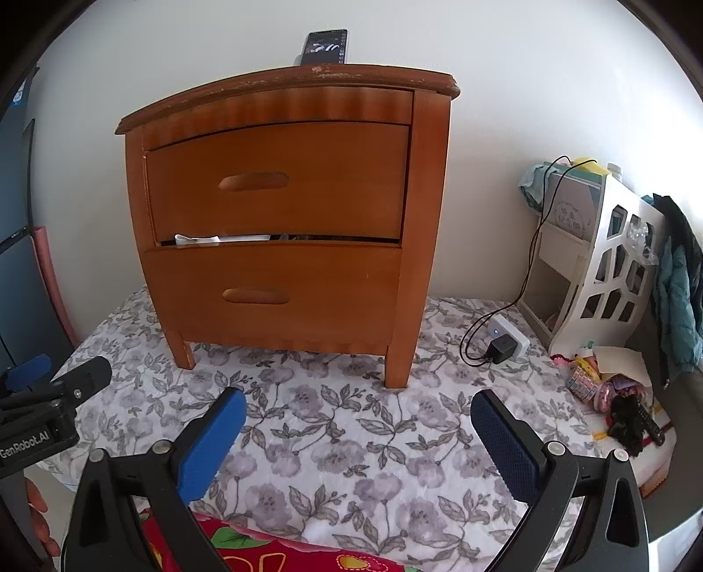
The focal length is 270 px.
### Estimate depth: the spot at (339, 333). [inches] Number only.
16.3

### i need the depth for the spot at (204, 176)
[inches] Number only.
11.6

### Guess how far the spot at (583, 300) is from the lens. [inches] Number only.
18.3

### For the spot at (184, 186) and the spot at (498, 124), which is farther from the camera?
spot at (498, 124)

### Can you tell how far the spot at (146, 194) is from the camera, in inches? Number only.
11.5

### How far apart, point to point, are the spot at (146, 194) and the spot at (498, 124), in inches? Number only.
31.5

### For this image, determine the depth of the spot at (200, 181). [inches] Number only.
11.7

